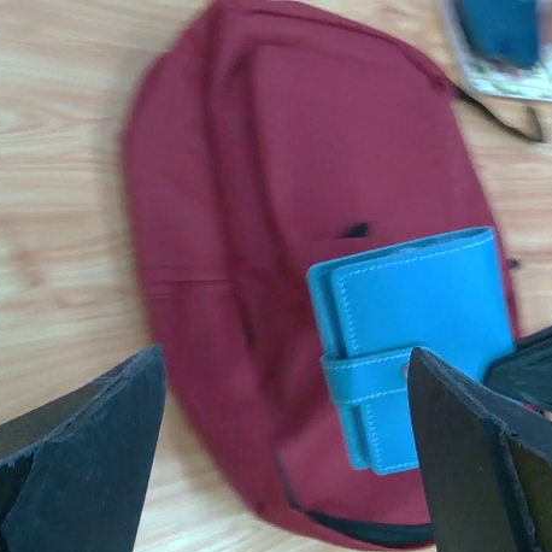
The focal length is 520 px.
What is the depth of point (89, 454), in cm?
9.1
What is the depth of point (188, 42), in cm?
34.9
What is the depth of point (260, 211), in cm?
34.5
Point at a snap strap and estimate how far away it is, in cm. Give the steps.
Pixel: (369, 379)
Opposite edges: (368, 355), (373, 400)
Apparent span = √((373 − 368)² + (400 − 355)²) = 45 px
Actual span ≈ 2.1 cm
Depth = focal length × actual span / apparent span = 520 × 2.1 / 45 = 24.3 cm
